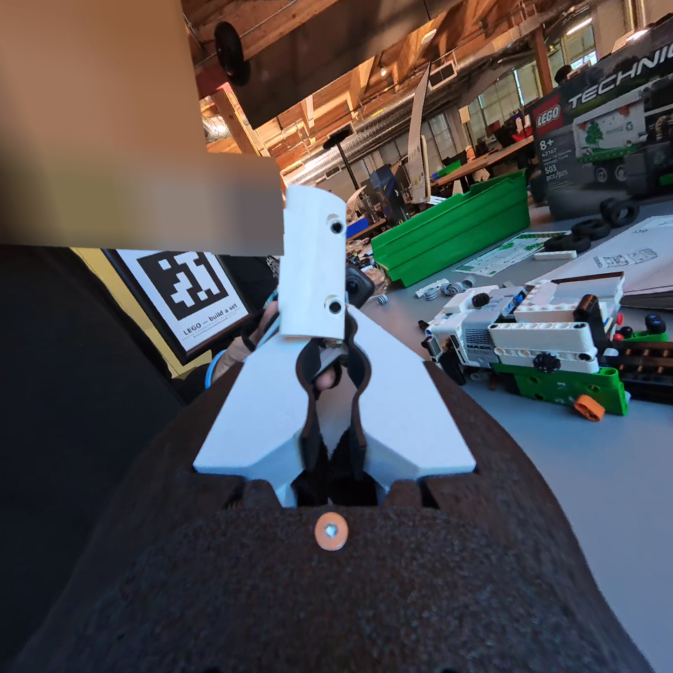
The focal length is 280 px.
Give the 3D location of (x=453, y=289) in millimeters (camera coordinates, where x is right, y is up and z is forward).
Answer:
(179, 72, 433)

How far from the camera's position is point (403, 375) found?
90 millimetres

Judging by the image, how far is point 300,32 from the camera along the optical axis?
3.25 meters

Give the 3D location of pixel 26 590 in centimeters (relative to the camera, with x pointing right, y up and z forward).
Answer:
(-15.9, -13.0, 14.5)

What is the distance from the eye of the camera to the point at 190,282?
26.39 inches

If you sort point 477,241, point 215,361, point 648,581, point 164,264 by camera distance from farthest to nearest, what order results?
point 164,264 → point 477,241 → point 215,361 → point 648,581

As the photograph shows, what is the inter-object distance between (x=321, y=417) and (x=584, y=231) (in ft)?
1.40

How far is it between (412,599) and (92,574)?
2.08 inches

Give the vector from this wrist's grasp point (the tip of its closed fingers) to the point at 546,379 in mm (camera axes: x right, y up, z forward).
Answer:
(142, -44, 38)

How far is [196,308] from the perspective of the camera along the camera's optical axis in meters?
0.67

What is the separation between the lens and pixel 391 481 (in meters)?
0.07

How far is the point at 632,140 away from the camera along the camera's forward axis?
0.36 meters

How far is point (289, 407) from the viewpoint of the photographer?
7.8 cm

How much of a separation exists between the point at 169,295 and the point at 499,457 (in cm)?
70.9

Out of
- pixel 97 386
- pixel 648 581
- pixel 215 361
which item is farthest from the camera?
pixel 215 361

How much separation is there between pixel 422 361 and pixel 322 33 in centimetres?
477.2

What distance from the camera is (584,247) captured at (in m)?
0.36

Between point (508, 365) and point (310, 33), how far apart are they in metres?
4.69

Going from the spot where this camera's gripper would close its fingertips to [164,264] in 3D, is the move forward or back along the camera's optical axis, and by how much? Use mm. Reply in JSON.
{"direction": "forward", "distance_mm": 480}

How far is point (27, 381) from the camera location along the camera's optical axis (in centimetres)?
18.2

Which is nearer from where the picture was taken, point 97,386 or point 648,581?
point 648,581

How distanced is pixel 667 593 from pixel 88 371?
1.120ft

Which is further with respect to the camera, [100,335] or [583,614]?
[100,335]

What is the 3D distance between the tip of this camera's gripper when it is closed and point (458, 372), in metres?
0.15

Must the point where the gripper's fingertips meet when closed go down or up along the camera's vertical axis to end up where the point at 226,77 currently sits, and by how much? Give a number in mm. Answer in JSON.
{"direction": "up", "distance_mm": 2960}

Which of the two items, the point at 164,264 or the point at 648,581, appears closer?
the point at 648,581

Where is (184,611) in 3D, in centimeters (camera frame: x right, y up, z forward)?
(-2.2, -4.0, 4.1)
